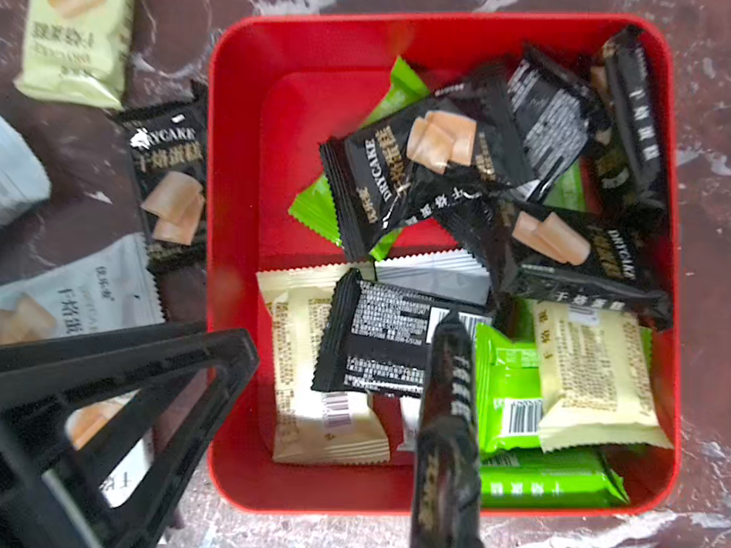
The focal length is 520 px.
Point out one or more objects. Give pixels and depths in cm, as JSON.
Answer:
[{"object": "storage box", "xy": [235, 227], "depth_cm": 24.2}]

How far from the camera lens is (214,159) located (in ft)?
0.734

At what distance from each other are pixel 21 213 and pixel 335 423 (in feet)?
0.604

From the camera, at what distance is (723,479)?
9.26 inches

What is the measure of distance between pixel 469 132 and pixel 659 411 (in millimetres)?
131

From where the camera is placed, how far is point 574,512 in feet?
0.625

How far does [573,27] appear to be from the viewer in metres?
0.200

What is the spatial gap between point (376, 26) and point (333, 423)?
165 mm

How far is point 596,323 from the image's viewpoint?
19.9 cm

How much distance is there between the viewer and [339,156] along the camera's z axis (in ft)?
0.790

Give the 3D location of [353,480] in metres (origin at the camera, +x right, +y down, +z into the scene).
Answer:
(-0.004, 0.086, 0.239)

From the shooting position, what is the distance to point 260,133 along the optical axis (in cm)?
27.0

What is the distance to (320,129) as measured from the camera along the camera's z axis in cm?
26.7

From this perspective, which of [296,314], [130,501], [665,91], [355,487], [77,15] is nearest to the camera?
[130,501]

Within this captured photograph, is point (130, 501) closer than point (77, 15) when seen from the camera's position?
Yes

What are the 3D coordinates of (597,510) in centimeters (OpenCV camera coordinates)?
(9.0, 8.5, 19.0)

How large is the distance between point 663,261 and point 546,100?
0.260ft

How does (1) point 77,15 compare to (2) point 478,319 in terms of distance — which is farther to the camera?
(1) point 77,15
